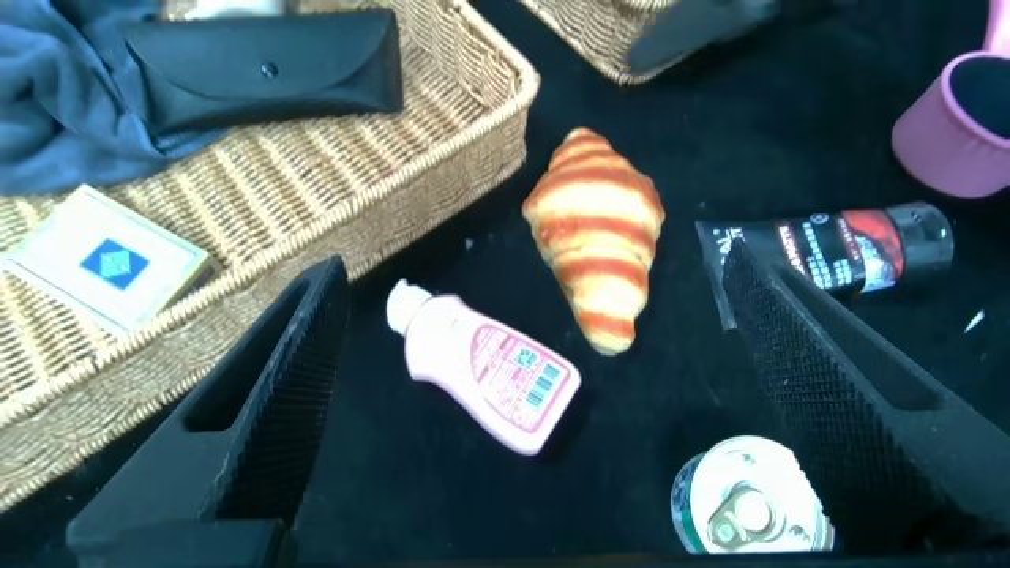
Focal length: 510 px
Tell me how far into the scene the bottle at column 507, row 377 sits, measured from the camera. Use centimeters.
approximately 26 centimeters
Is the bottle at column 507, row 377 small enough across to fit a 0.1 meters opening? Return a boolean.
true
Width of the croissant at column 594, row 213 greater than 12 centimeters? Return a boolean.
false
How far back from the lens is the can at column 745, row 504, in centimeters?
approximately 24 centimeters
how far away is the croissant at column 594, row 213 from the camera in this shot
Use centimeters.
approximately 29 centimeters
